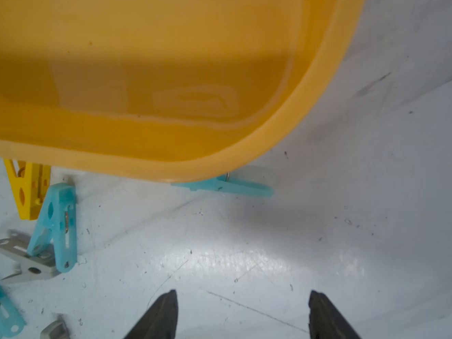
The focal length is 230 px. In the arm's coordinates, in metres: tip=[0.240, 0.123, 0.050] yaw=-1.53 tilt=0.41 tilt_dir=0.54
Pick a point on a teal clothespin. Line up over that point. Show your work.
Teal clothespin: pixel (54, 230)
Spot straight below the gripper: (259, 261)
Offset right in the image ≈ -0.132 m
Offset up in the image ≈ 0.011 m
Image right, in the arm's axes = (cos(yaw), sin(yaw)) = (cos(-1.53), sin(-1.53)) = (0.041, -0.999)
Image up, in the arm's axes = (-sin(yaw), cos(yaw)) = (0.999, 0.041)
Move = offset right × image right + offset up × image up = -0.132 × (0.041, -0.999) + 0.011 × (0.999, 0.041) = (0.006, 0.132) m
Goal = tip + move = (0.240, 0.123) + (0.006, 0.132) = (0.246, 0.255) m
Distance to move = √(0.006² + 0.132²) = 0.132 m
Lined up before moving (within 0.02 m)? 0.132 ≥ 0.02, so no
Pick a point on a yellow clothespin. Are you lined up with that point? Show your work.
Yellow clothespin: pixel (29, 181)
Spot straight below the gripper: (259, 261)
Offset right in the image ≈ -0.147 m
Offset up in the image ≈ 0.040 m
Image right, in the arm's axes = (cos(yaw), sin(yaw)) = (cos(-1.53), sin(-1.53)) = (0.041, -0.999)
Image up, in the arm's axes = (-sin(yaw), cos(yaw)) = (0.999, 0.041)
Move = offset right × image right + offset up × image up = -0.147 × (0.041, -0.999) + 0.040 × (0.999, 0.041) = (0.034, 0.148) m
Goal = tip + move = (0.240, 0.123) + (0.034, 0.148) = (0.274, 0.271) m
Distance to move = √(0.034² + 0.148²) = 0.152 m
Lined up (within 0.02 m)? 0.152 ≥ 0.02, so no
